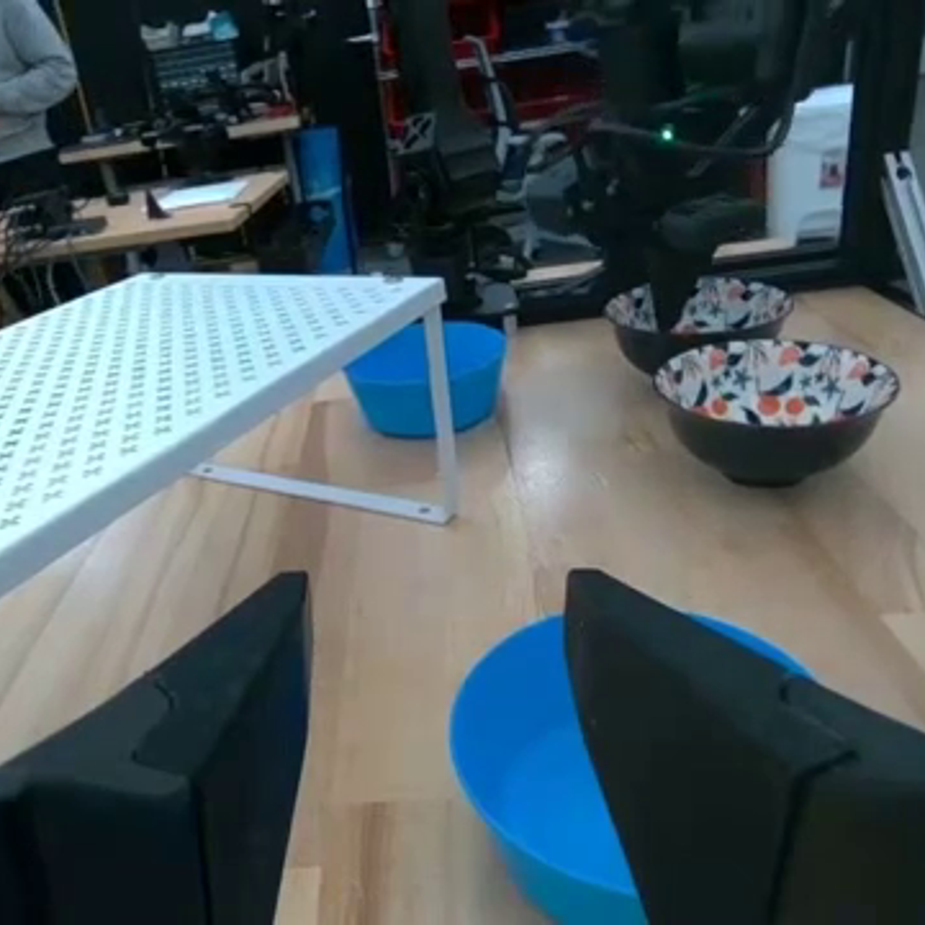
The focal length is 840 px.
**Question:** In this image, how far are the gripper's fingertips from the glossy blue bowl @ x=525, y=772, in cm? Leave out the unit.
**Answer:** 21.0

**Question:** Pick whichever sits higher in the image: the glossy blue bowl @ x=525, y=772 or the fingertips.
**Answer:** the fingertips

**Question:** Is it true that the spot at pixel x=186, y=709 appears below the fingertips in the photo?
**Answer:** yes

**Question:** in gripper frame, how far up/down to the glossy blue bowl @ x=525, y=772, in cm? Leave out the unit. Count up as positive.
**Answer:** -14.6

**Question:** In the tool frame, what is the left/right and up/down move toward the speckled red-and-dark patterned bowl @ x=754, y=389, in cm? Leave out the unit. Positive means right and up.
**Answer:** [21.2, -6.4]

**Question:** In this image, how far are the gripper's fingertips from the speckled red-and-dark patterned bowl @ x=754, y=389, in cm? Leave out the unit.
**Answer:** 43.5

